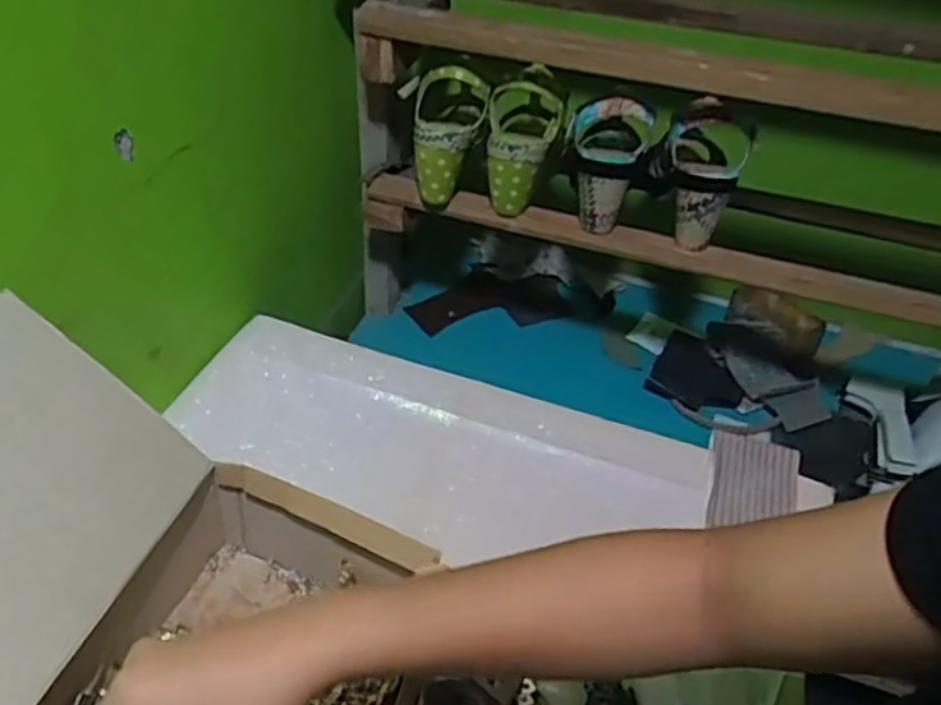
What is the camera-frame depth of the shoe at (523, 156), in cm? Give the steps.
Edge pixels: (529, 80), (514, 217)
Actual span across the view ≈ 14.8 cm
Apparent span = √((529 - 514)² + (217 - 80)²) = 138 px
Focal length ≈ 760 px
Distance = focal length × actual span / apparent span = 760 × 14.8 / 138 = 81.5 cm
